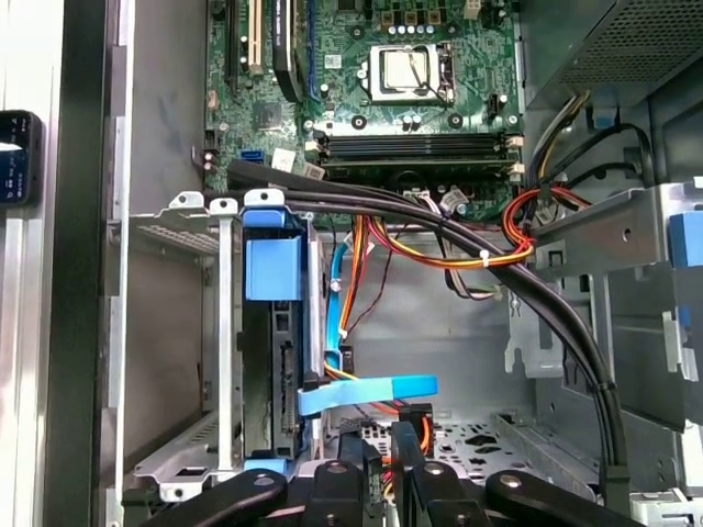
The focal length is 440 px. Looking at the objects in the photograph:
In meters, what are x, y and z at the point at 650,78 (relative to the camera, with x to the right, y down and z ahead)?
(0.209, -0.133, 0.301)

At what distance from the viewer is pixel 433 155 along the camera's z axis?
32.9 centimetres

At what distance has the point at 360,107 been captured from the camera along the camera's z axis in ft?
1.10

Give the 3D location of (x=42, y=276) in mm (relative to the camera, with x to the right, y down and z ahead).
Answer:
(-251, 6, 348)

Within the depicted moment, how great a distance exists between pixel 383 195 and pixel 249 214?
0.11 meters

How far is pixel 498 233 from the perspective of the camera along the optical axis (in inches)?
13.05

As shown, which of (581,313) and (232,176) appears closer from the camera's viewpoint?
(232,176)

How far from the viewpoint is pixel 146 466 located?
19.0 centimetres

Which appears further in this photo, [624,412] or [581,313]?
[581,313]

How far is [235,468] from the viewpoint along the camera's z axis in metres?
0.18

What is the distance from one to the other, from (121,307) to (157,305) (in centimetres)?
8.6

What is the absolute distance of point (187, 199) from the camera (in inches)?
7.38

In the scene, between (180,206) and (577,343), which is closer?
(180,206)

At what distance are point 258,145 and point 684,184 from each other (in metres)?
0.27

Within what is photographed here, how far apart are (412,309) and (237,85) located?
222mm

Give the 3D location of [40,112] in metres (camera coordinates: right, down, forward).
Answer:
(-0.261, -0.131, 0.359)

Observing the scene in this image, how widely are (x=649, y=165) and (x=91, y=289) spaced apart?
1.253 feet

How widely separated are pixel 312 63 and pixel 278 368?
0.809 feet

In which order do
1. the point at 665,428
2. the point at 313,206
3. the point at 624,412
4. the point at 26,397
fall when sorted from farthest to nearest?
the point at 26,397 > the point at 313,206 > the point at 624,412 > the point at 665,428

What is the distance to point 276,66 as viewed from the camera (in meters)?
0.27

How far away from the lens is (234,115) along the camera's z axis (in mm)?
337

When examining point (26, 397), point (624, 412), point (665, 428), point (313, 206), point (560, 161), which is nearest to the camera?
point (665, 428)

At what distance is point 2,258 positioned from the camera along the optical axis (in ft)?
1.15
